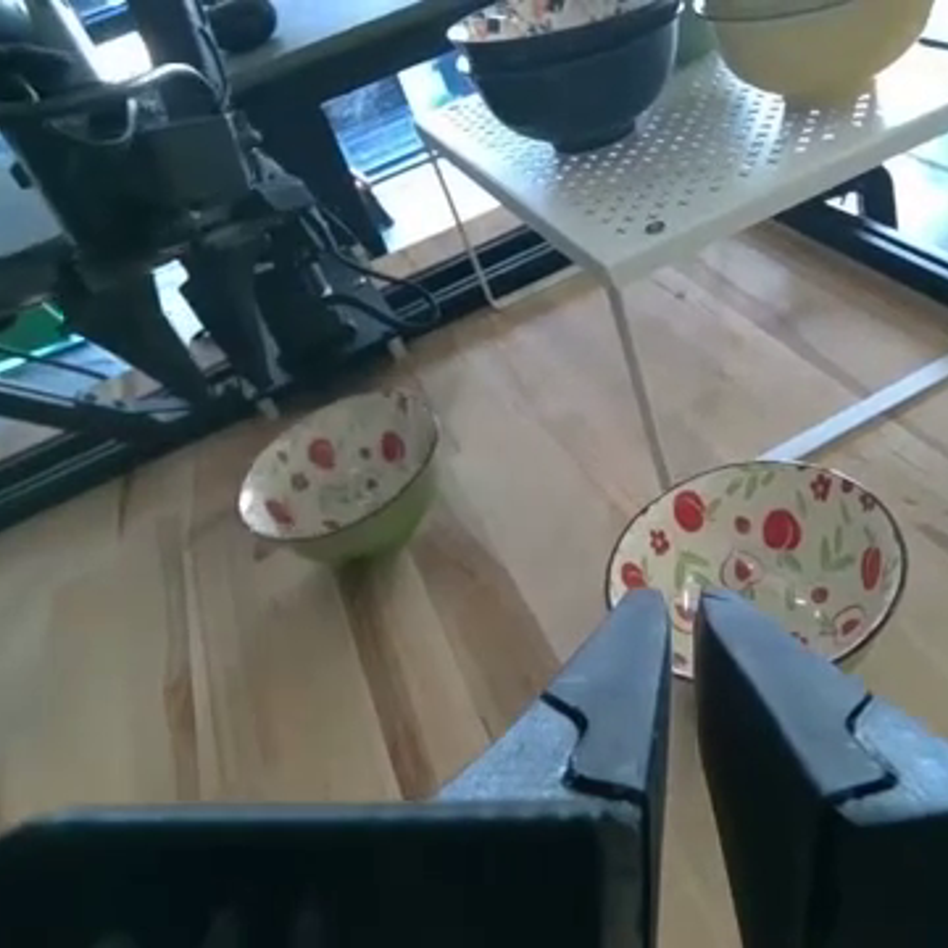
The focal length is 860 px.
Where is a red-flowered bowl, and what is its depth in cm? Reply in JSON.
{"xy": [775, 530], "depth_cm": 39.6}
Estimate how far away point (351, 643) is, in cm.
44.8
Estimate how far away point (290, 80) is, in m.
0.946
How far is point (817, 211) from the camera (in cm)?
65.3
